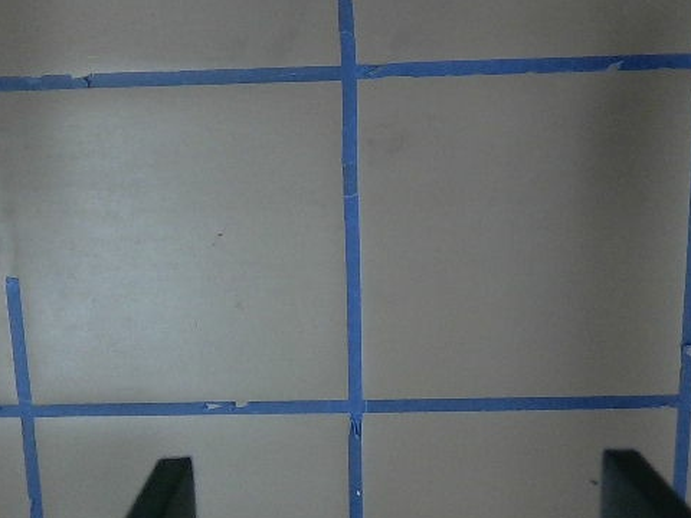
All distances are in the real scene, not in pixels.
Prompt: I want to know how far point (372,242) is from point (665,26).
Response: ~243 mm

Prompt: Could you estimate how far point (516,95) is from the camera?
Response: Depth: 450 mm.

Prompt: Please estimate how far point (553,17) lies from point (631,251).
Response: Roughly 170 mm.

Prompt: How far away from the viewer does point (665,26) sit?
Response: It's about 438 mm away.

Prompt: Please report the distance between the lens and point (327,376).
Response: It's about 495 mm away.

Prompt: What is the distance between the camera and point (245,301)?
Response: I'd estimate 485 mm.

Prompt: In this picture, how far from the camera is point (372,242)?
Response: Depth: 474 mm.

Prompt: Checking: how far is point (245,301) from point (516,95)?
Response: About 238 mm.

